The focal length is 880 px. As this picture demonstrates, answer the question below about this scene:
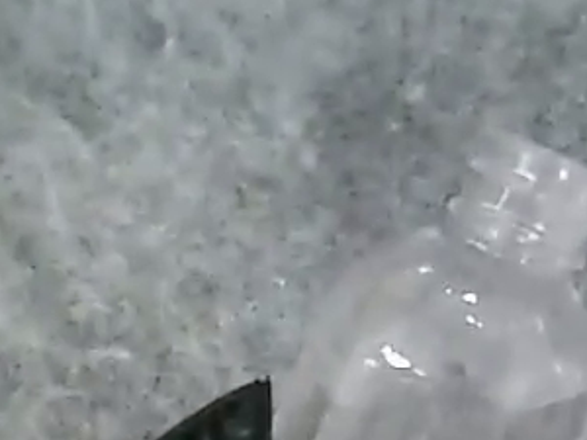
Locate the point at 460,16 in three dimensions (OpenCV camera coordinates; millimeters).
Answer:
(25, -31, 134)

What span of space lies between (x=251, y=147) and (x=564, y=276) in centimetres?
5.5

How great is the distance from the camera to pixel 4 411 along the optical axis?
5.96 inches

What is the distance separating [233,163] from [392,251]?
0.029 meters

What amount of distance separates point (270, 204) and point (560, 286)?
0.162ft

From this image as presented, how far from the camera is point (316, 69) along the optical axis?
136 mm

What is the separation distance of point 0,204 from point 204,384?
0.043 m

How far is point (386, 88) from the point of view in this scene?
0.448 ft

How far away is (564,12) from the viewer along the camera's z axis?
13.3 cm

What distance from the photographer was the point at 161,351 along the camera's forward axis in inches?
5.84

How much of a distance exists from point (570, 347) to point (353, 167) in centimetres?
4.8

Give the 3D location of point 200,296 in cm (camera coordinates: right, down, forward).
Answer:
(-1.5, 1.3, 14.6)

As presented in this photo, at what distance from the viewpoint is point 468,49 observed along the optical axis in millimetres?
135

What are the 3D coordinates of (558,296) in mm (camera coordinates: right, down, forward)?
(44, 13, 142)

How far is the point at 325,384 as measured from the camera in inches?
5.65

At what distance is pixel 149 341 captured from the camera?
0.485 ft

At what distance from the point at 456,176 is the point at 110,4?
2.29 inches

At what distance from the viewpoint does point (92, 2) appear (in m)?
0.134
